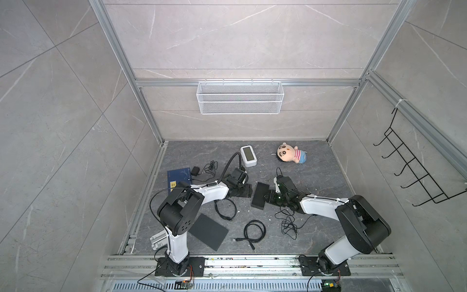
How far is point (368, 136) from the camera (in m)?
0.932
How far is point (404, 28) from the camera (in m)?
0.736
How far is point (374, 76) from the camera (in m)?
0.855
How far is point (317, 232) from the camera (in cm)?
84.4
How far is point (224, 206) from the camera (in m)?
0.926
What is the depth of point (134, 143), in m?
0.967
